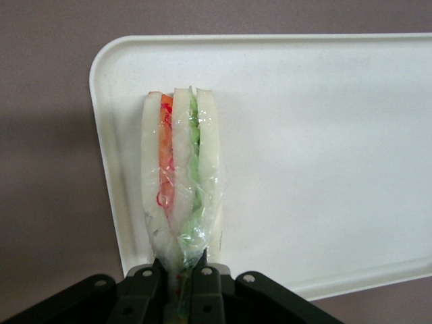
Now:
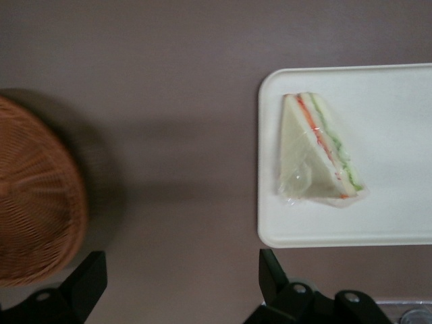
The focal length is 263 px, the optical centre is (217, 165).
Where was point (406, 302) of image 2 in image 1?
out of view
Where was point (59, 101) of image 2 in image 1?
out of view
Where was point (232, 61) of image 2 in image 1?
[29, 19]
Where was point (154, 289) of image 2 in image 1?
out of view
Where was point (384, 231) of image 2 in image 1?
[318, 278]
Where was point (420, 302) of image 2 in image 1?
out of view
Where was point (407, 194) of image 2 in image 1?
[344, 225]
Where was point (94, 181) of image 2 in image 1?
out of view
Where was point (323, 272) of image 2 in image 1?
out of view
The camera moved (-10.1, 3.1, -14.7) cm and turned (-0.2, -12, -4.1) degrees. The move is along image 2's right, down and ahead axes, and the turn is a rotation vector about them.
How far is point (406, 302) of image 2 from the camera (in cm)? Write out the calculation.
In image 1: out of view, so can't triangulate
Estimated depth ≈ 44.7 cm
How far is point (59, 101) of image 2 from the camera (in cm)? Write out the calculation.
In image 1: out of view, so can't triangulate
Estimated depth ≈ 36.7 cm
